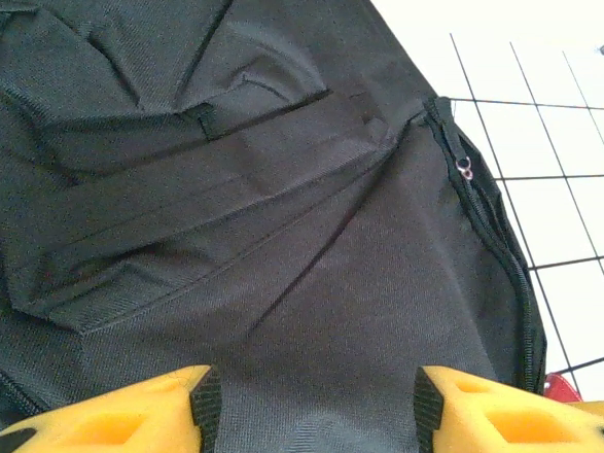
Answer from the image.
the surface at x=49, y=300 camera range (centimeters) = 16.6
depth order the surface at x=46, y=293 vs the surface at x=344, y=283 - farther = surface at x=344, y=283
deeper of the surface at x=443, y=19 and the surface at x=204, y=257 = surface at x=443, y=19
depth reading for the surface at x=326, y=117 (centimeters) = 24.1
